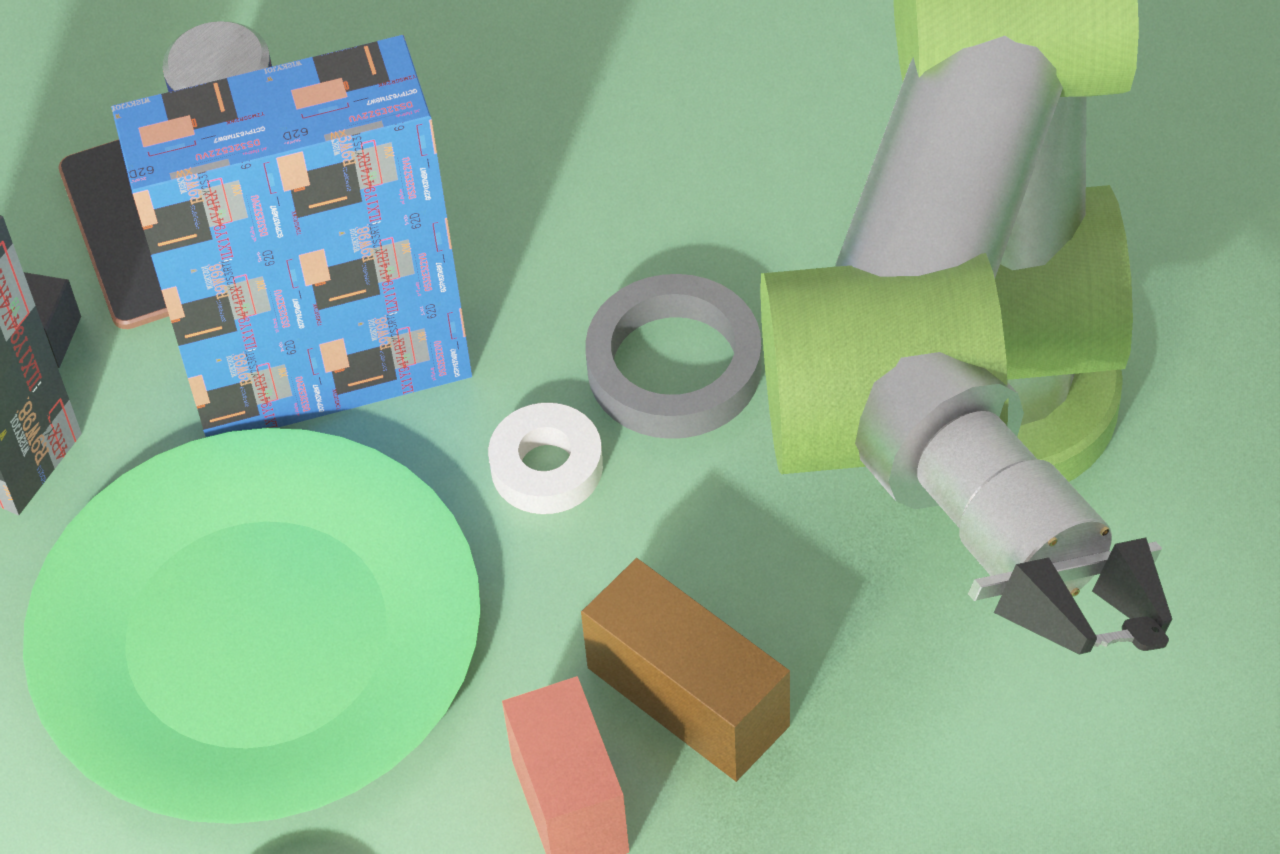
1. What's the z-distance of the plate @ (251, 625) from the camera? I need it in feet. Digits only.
5.4
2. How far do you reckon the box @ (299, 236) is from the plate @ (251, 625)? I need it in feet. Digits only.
0.8
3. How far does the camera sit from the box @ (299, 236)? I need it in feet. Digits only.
5.3
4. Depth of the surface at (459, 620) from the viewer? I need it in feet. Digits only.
5.4
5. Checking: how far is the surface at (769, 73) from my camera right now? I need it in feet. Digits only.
6.2
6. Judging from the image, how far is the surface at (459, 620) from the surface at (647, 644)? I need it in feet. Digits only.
0.4
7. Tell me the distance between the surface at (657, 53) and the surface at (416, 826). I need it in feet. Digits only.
1.9
